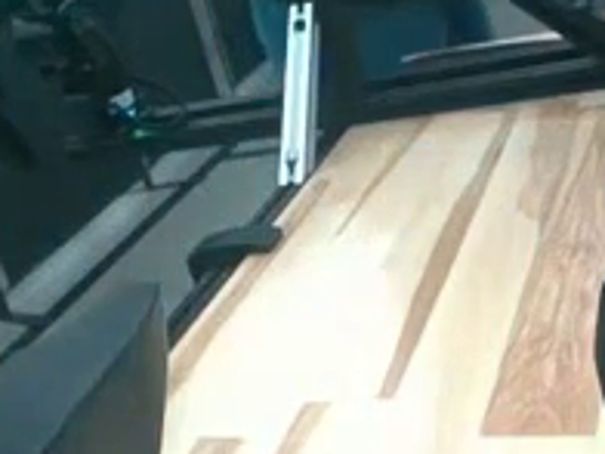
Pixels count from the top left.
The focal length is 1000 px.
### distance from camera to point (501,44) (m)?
0.815m

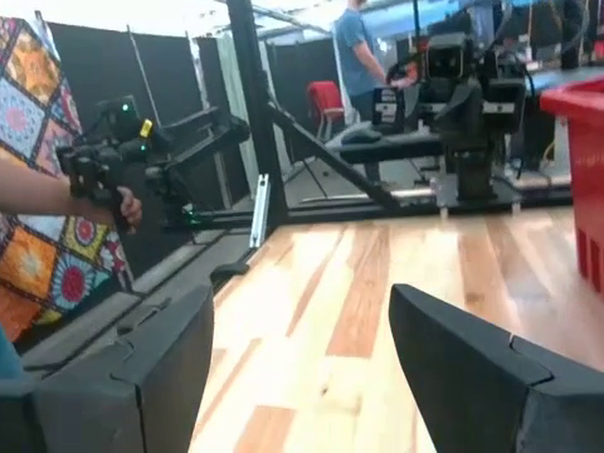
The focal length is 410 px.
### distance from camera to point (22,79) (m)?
1.934m

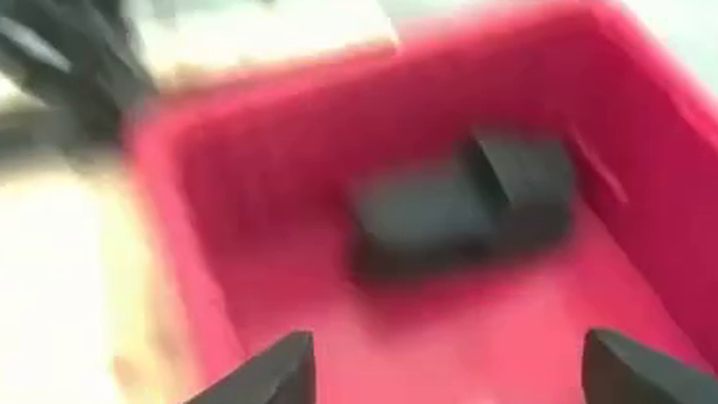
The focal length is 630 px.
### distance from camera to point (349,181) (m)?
0.630m

